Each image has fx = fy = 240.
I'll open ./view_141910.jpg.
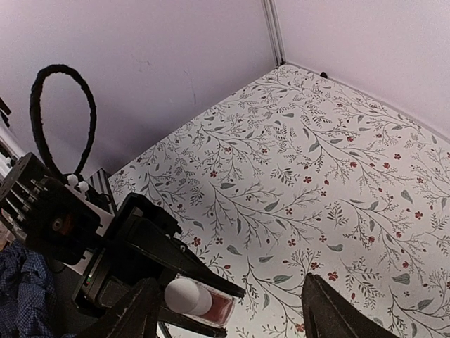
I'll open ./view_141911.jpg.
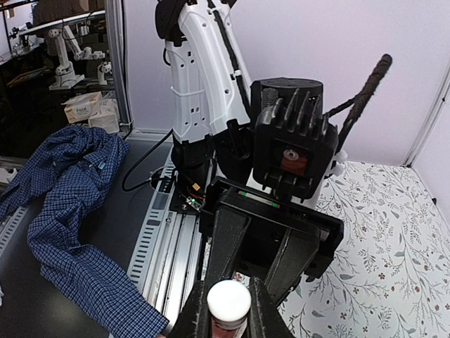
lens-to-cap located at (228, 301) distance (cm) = 7
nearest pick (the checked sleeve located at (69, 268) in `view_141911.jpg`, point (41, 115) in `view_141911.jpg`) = checked sleeve located at (69, 268) in `view_141911.jpg`
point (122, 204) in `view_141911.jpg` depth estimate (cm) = 52
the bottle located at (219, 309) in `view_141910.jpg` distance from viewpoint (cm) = 11
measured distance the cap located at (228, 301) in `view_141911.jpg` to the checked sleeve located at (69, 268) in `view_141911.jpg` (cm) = 39
